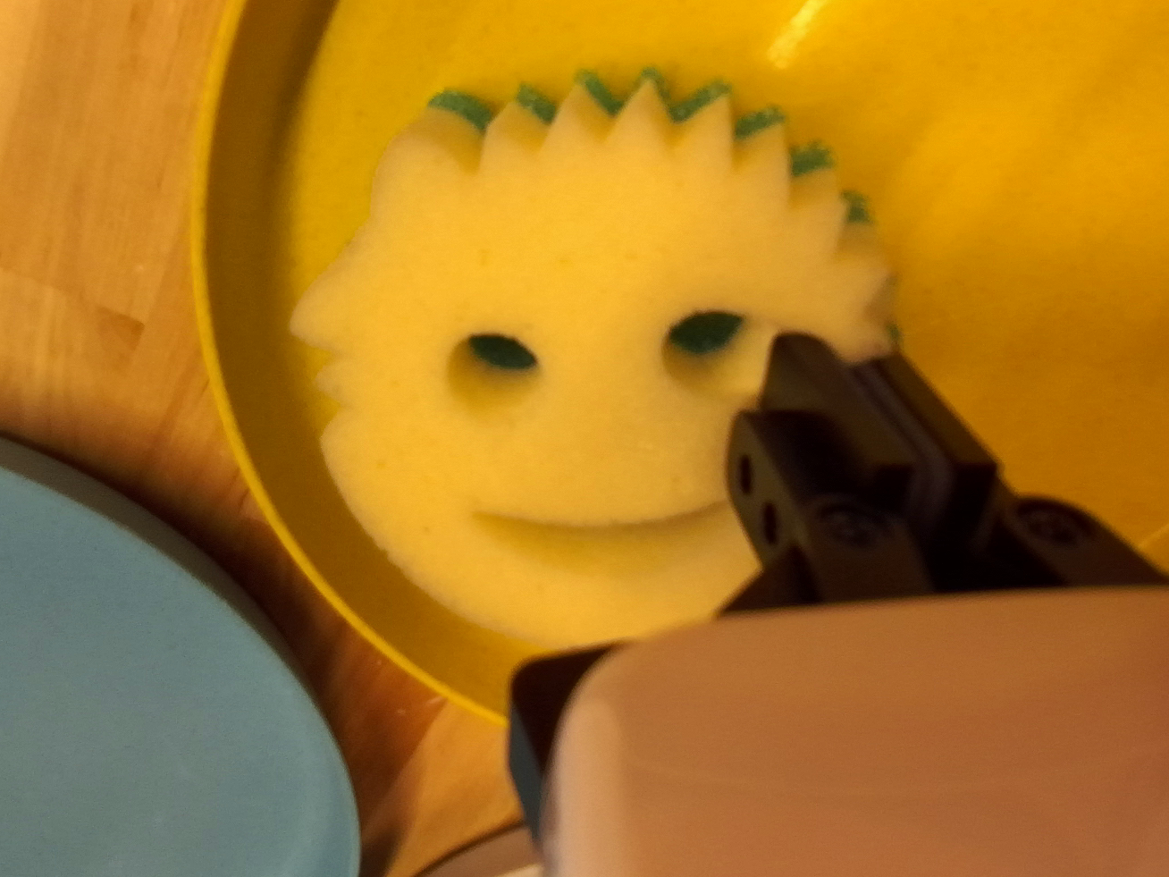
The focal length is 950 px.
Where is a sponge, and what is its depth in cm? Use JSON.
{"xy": [561, 434], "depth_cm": 16.1}
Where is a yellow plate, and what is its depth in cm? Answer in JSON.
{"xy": [1096, 158], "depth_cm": 18.1}
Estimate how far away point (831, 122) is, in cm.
17.8
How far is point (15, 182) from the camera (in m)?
0.186
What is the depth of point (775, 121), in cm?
14.3
